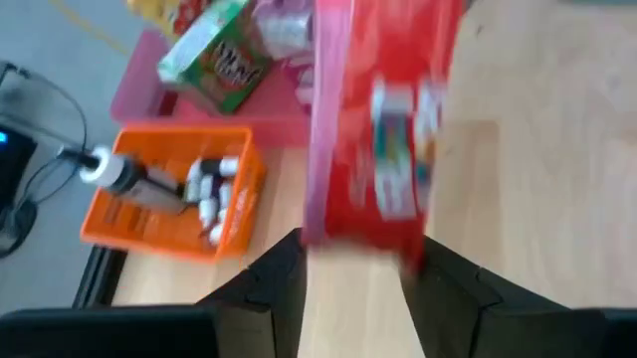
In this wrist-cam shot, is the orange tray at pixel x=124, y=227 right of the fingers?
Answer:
no
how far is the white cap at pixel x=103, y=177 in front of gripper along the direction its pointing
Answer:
141 mm
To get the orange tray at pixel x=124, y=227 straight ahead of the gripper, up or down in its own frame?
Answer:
down
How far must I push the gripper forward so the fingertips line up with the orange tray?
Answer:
174 mm
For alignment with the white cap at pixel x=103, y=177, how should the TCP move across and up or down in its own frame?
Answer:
left: 183 mm, down: 27 mm
